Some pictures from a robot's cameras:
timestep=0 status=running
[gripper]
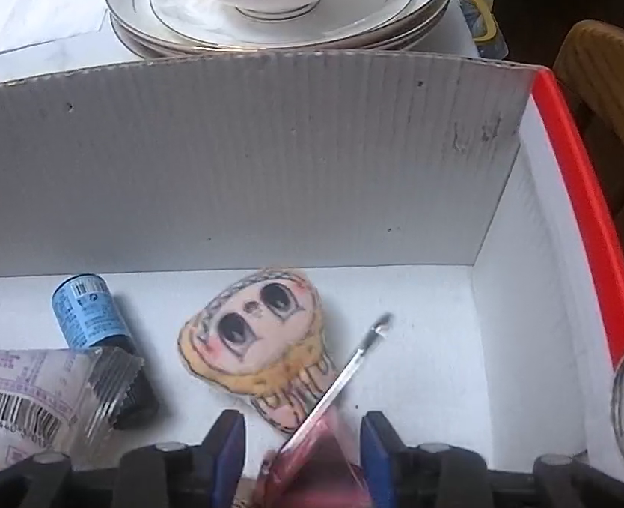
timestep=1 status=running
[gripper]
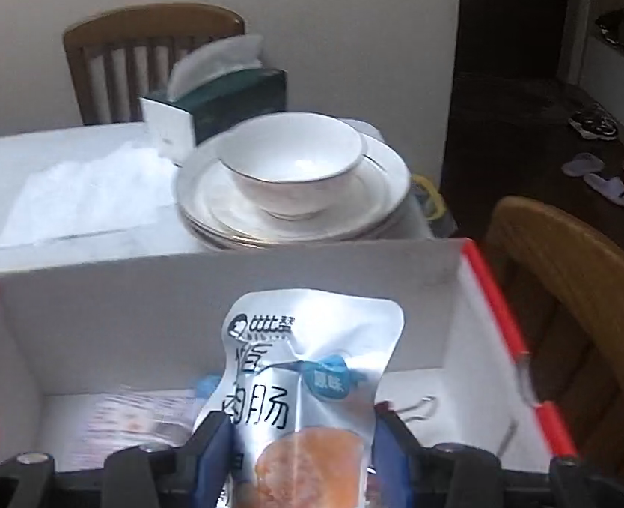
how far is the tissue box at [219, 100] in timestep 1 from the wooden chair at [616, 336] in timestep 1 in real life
44 cm.
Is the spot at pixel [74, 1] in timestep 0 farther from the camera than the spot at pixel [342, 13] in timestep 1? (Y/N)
N.
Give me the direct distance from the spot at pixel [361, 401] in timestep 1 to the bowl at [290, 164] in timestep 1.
35 cm.
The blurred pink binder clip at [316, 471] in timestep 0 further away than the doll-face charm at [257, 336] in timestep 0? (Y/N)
N.
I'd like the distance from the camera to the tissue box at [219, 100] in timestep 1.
56 cm.
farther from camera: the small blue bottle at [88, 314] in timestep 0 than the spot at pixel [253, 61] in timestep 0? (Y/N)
Y.
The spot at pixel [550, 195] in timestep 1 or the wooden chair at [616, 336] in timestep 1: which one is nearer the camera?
The wooden chair at [616, 336] in timestep 1.
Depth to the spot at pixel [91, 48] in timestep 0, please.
33 cm.
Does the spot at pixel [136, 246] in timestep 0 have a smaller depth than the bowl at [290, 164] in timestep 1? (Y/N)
Y.
